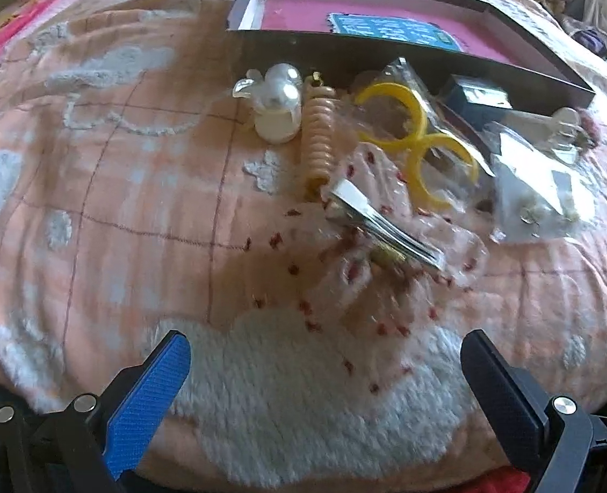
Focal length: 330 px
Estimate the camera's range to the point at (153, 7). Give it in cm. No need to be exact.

Estimated at 28 centimetres.

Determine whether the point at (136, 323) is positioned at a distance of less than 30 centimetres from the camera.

yes

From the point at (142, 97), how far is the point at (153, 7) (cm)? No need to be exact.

Roughly 21 centimetres.

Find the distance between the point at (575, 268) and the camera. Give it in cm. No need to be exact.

About 14 centimetres from the camera.

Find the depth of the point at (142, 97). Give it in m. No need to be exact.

Around 0.18 metres.

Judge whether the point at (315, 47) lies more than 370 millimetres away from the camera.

no

